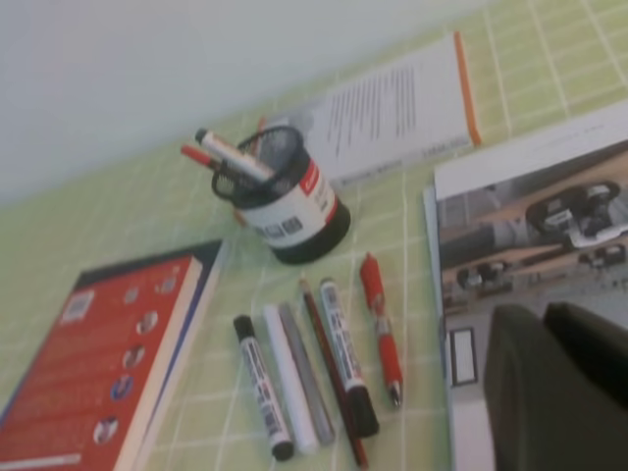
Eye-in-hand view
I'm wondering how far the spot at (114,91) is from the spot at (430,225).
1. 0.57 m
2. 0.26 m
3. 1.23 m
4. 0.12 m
1
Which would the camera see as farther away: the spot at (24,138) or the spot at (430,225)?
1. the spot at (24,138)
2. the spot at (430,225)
1
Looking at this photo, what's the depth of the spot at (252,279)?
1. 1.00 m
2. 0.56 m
2
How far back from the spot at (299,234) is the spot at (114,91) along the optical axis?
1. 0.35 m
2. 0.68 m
1
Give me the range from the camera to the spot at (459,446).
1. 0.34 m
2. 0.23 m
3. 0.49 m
1
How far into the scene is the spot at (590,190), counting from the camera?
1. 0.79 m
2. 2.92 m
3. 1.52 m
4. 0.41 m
4
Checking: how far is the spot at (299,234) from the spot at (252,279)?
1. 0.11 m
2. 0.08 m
2
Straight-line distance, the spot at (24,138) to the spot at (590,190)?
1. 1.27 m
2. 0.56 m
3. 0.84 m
3
